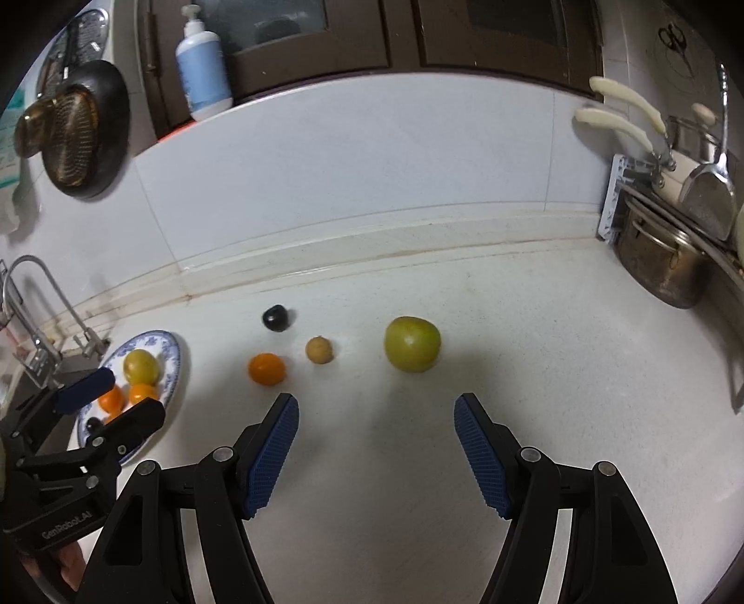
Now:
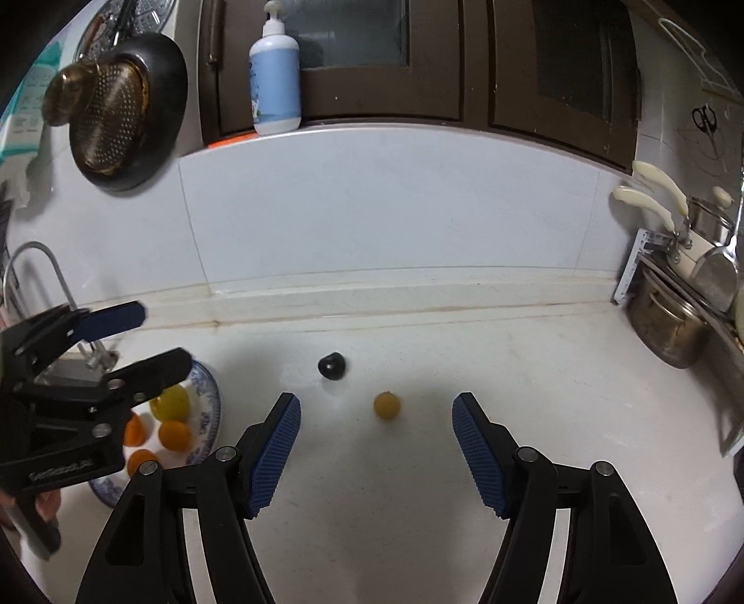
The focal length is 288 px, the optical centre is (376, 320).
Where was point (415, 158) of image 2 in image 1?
[337, 109]
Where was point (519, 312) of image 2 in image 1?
[482, 251]
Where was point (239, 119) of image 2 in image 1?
[182, 112]
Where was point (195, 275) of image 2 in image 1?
[164, 256]
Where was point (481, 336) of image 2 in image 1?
[436, 277]
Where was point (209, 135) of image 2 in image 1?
[161, 131]
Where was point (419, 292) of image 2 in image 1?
[367, 239]
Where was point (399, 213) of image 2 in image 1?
[332, 165]
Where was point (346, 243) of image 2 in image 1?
[287, 202]
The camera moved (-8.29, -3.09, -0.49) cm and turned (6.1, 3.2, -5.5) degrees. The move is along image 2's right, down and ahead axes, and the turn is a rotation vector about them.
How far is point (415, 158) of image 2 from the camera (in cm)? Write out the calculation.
In image 1: (337, 109)
Lens distortion: too large to triangulate
Depth ≈ 28.9 cm
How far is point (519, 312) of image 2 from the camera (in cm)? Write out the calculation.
In image 1: (482, 251)
Lens distortion: too large to triangulate
Depth ≈ 40.2 cm
